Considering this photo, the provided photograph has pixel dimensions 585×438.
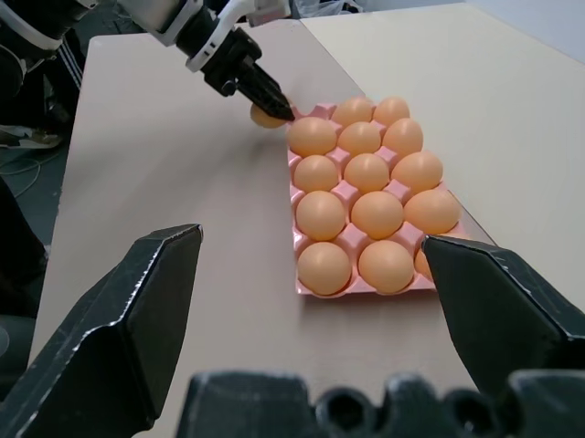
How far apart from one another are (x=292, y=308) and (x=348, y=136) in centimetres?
17.4

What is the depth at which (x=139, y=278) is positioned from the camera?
2.57 inches

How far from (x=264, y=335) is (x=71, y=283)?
16.6 centimetres

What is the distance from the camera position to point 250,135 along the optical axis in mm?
431

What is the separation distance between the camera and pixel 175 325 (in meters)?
0.079

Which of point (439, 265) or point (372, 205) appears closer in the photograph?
point (439, 265)

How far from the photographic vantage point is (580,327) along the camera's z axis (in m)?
0.059

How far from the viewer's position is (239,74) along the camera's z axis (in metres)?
0.358

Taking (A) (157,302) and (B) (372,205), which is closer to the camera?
(A) (157,302)

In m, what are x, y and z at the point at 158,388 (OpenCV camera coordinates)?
(-0.024, 0.033, 0.069)

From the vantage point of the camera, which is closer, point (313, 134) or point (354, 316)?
point (354, 316)

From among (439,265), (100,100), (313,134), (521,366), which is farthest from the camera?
(100,100)

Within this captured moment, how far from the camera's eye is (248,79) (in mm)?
361

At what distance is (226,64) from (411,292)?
0.881ft

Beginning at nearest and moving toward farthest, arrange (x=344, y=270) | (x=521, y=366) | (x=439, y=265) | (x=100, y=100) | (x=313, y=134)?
(x=521, y=366) < (x=439, y=265) < (x=344, y=270) < (x=313, y=134) < (x=100, y=100)

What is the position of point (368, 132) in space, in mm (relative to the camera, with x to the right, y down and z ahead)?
(79, -81, 344)

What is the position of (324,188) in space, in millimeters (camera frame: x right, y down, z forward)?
(33, -26, 317)

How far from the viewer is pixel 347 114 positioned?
0.368 m

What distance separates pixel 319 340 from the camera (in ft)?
0.829

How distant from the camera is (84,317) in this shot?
0.059 metres

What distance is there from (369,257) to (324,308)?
0.052 metres

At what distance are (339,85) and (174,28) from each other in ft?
0.891

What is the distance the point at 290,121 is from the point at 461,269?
1.121 ft
